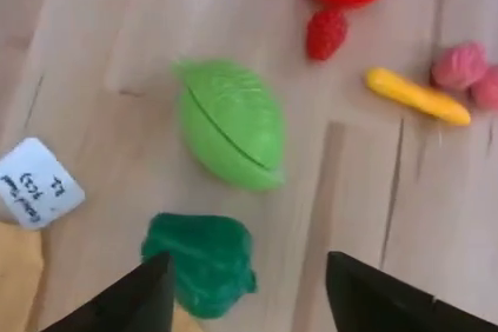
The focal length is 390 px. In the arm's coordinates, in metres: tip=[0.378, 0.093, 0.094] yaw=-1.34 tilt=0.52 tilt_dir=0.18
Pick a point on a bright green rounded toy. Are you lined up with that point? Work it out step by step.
Bright green rounded toy: at (232, 117)
Where the gripper would land: (243, 266)
Gap right in the picture ≈ -0.005 m
Gap up in the picture ≈ 0.066 m
Picture right, in the arm's axes = (cos(yaw), sin(yaw)) = (cos(-1.34), sin(-1.34)) = (0.229, -0.973)
Picture up, in the arm's axes = (-sin(yaw), cos(yaw)) = (0.973, 0.229)
Move = gap right × picture right + gap up × picture up = -0.005 × (0.229, -0.973) + 0.066 × (0.973, 0.229) = (0.063, 0.020) m
New position = tip + move = (0.378, 0.093) + (0.063, 0.020) = (0.441, 0.113) m
Length of the move = √(0.063² + 0.020²) = 0.066 m
Lined up (within 0.02 m)? 0.066 ≥ 0.02, so no
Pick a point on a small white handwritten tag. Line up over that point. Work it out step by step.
Small white handwritten tag: at (39, 190)
Where the gripper would land: (243, 266)
Gap right in the picture ≈ -0.107 m
Gap up in the picture ≈ 0.039 m
Picture right, in the arm's axes = (cos(yaw), sin(yaw)) = (cos(-1.34), sin(-1.34)) = (0.229, -0.973)
Picture up, in the arm's axes = (-sin(yaw), cos(yaw)) = (0.973, 0.229)
Move = gap right × picture right + gap up × picture up = -0.107 × (0.229, -0.973) + 0.039 × (0.973, 0.229) = (0.013, 0.113) m
New position = tip + move = (0.378, 0.093) + (0.013, 0.113) = (0.391, 0.206) m
Length of the move = √(0.013² + 0.113²) = 0.114 m
Lined up before the move (within 0.02 m)? 0.114 ≥ 0.02, so no
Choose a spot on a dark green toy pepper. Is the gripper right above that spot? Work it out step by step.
Dark green toy pepper: at (206, 240)
Where the gripper would land: (243, 266)
Gap right in the picture ≈ -0.017 m
Gap up in the picture ≈ 0.011 m
Picture right, in the arm's axes = (cos(yaw), sin(yaw)) = (cos(-1.34), sin(-1.34)) = (0.229, -0.973)
Picture up, in the arm's axes = (-sin(yaw), cos(yaw)) = (0.973, 0.229)
Move = gap right × picture right + gap up × picture up = -0.017 × (0.229, -0.973) + 0.011 × (0.973, 0.229) = (0.007, 0.019) m
New position = tip + move = (0.378, 0.093) + (0.007, 0.019) = (0.385, 0.112) m
Length of the move = √(0.007² + 0.019²) = 0.02025 m
Lined up (within 0.02 m)? 0.02025 ≥ 0.02, so no
